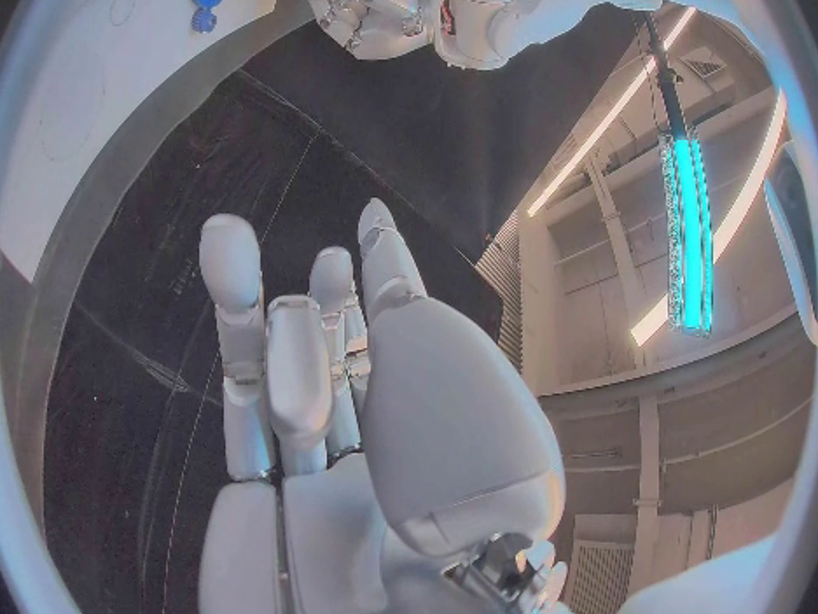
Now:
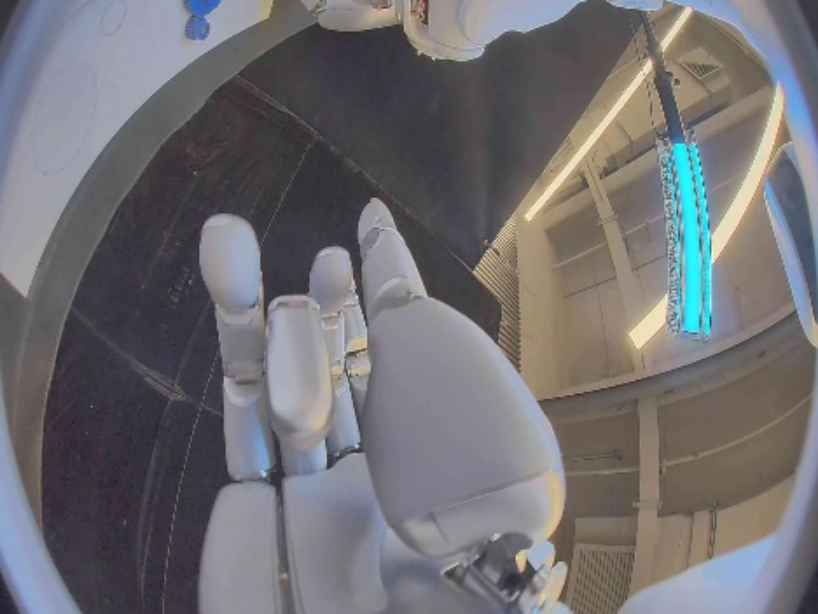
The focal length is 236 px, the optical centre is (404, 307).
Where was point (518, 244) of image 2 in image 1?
[520, 239]
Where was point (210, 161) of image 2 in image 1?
[213, 156]
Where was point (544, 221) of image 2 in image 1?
[546, 217]
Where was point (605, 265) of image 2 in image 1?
[607, 262]
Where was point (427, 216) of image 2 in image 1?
[429, 210]
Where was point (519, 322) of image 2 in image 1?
[521, 318]
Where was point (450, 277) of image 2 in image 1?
[451, 273]
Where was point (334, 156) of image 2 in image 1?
[337, 151]
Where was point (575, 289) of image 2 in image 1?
[577, 286]
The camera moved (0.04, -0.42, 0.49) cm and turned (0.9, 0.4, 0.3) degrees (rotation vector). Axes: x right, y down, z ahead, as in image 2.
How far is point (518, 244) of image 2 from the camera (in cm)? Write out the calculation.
In image 1: (520, 239)
Lens distortion: too large to triangulate
Estimated depth: about 199.6 cm
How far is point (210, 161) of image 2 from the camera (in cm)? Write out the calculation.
In image 1: (213, 156)
Lens distortion: too large to triangulate
Estimated depth: about 56.8 cm
